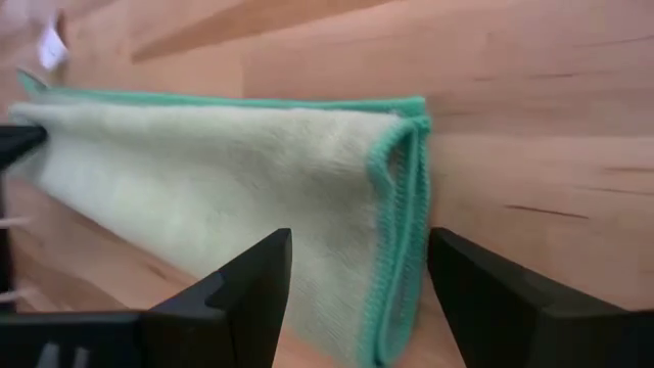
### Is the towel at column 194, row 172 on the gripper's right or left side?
left

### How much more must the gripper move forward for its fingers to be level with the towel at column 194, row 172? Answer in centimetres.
6

